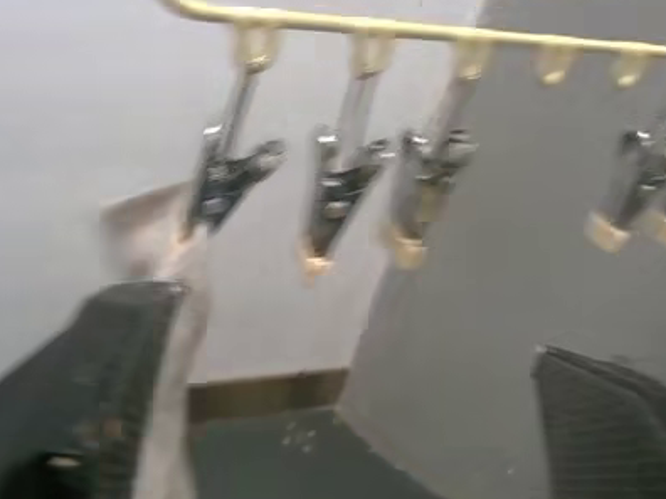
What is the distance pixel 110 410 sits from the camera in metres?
0.068

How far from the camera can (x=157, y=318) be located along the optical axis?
3.35 inches

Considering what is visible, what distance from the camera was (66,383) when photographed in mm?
70

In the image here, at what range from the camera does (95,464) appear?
0.065m

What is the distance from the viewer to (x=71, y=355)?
73mm

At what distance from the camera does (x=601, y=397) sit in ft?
0.284
